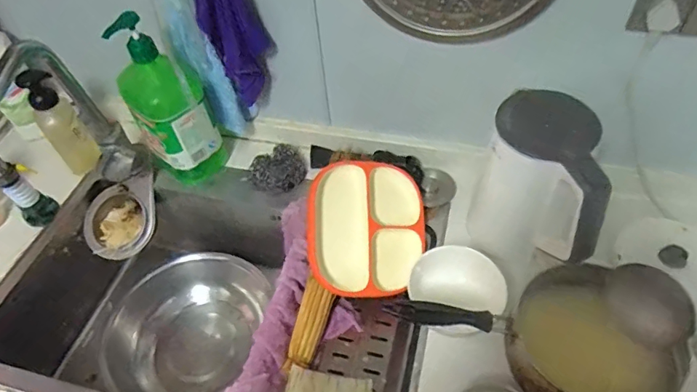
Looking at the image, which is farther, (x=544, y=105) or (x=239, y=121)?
(x=239, y=121)

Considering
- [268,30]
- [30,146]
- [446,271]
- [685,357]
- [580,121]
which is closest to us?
[685,357]

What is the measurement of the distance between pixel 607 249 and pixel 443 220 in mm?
241

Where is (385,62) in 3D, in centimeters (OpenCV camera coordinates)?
(5.8, -20.6, 75.5)

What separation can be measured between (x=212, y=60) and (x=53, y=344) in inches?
21.02

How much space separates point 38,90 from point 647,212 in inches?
37.54

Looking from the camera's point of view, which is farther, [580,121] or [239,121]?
[239,121]

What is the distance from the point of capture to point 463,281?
0.650 metres

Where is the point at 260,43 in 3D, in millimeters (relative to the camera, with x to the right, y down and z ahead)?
(-135, -233, 746)

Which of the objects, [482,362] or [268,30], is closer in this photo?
[482,362]

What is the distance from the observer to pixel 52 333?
31.41 inches

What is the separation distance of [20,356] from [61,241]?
0.185m

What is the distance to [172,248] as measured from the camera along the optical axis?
905 mm

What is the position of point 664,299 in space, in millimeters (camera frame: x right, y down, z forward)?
(325, 106, 503)

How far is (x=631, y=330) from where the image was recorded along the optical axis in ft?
1.701

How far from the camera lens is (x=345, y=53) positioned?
745 mm

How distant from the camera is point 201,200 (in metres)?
0.870

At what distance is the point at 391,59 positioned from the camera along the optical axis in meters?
0.747

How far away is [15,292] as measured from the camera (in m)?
0.742

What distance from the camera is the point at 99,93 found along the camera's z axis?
0.913m

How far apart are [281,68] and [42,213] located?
1.309 ft

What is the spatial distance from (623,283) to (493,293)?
158 millimetres

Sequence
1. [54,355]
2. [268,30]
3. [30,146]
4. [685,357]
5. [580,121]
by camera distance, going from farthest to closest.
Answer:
[30,146] → [54,355] → [268,30] → [580,121] → [685,357]
